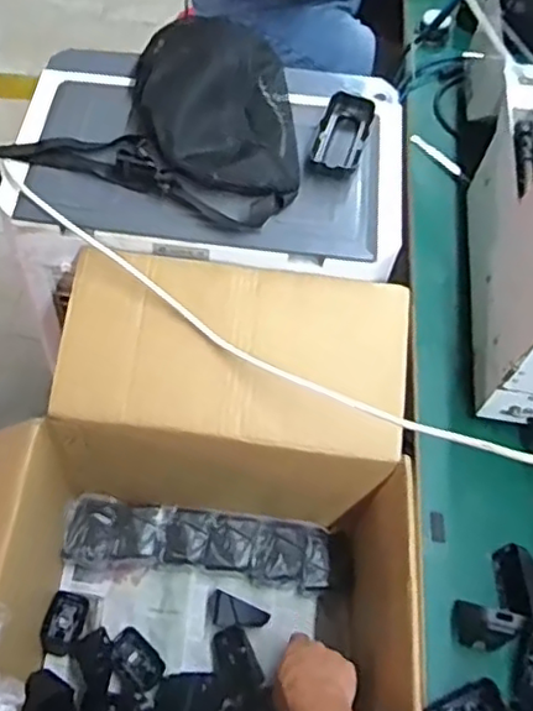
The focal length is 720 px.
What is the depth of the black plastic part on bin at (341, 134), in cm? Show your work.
Edges: (355, 95), (329, 175)
Physical size ~ 9.5 cm
Apparent size = sqrt((355 - 329)**2 + (175 - 95)**2) = 84 px
Depth = focal length * physical size / apparent size = 720 * 9.5 / 84 = 81.4 cm
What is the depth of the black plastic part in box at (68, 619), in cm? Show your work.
Edges: (73, 592), (52, 655)
Physical size ~ 8.2 cm
Apparent size = sqrt((73 - 52)**2 + (655 - 592)**2) = 66 px
Depth = focal length * physical size / apparent size = 720 * 8.2 / 66 = 89.5 cm
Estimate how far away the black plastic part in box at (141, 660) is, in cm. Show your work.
Edges: (113, 640), (156, 686)
Physical size ~ 7.6 cm
Apparent size = sqrt((156 - 113)**2 + (686 - 640)**2) = 63 px
Depth = focal length * physical size / apparent size = 720 * 7.6 / 63 = 86.9 cm
